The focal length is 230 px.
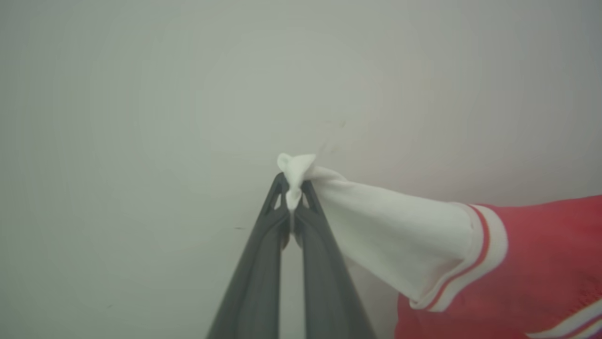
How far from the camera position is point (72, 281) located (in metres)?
0.327

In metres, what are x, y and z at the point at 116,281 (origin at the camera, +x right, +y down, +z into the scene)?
(-0.272, 0.180, 0.330)

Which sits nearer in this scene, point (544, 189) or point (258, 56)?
point (258, 56)

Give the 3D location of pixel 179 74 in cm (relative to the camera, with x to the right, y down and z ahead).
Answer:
(-12.3, -9.0, 23.4)

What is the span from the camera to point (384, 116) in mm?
245

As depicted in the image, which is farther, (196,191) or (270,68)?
(196,191)

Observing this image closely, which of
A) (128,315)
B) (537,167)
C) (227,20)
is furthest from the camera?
(128,315)

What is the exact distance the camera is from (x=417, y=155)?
25.9cm

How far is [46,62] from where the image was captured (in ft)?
0.763

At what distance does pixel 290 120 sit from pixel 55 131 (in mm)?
276

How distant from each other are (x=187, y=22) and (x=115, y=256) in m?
0.324

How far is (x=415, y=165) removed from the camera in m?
0.263

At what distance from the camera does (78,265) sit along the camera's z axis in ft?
1.053

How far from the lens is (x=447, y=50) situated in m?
0.222

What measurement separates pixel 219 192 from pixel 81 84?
188mm

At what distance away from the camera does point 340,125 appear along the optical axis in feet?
0.817

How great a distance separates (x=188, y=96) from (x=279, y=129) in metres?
0.101
